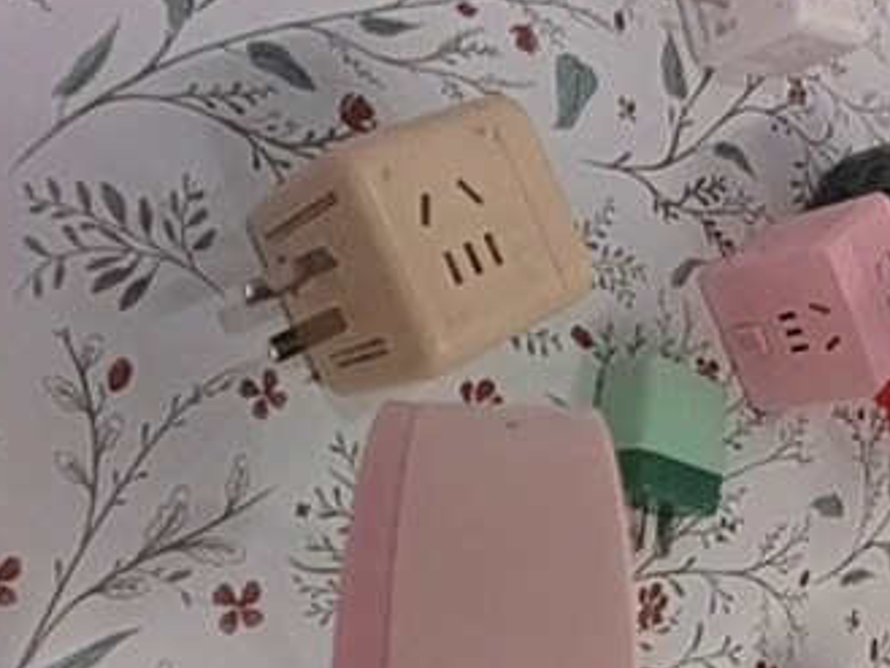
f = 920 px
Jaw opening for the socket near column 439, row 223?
Approximately 3.0 inches.
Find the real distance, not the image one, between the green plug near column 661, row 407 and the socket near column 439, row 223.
Approximately 4.4 inches.
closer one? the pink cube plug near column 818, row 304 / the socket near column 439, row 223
The socket.
